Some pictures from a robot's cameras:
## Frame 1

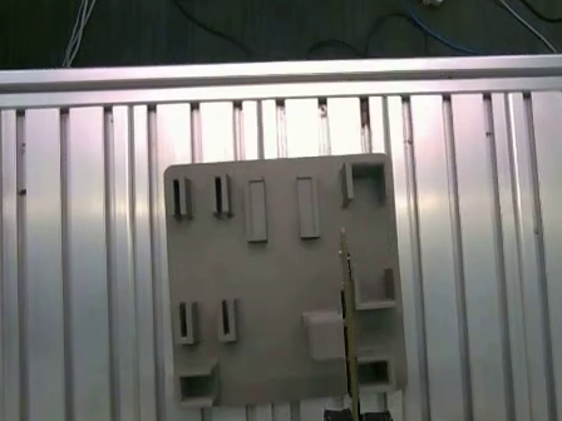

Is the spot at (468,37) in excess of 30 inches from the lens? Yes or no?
yes
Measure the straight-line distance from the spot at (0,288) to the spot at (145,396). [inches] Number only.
6.4
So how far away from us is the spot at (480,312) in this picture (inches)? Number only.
17.4
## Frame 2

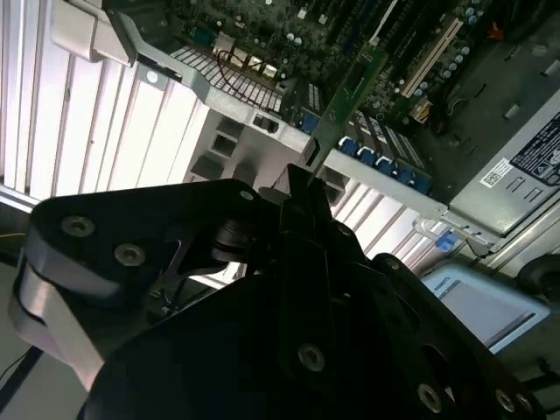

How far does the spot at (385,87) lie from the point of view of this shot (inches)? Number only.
15.4
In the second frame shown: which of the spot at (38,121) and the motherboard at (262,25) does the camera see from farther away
spot at (38,121)
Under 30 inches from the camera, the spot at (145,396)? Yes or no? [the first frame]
yes
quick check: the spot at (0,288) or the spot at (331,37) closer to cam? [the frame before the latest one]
spot at (0,288)
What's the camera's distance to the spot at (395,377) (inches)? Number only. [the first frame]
16.1
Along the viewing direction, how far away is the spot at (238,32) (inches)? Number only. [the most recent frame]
14.7
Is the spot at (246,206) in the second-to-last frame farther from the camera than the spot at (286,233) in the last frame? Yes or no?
yes
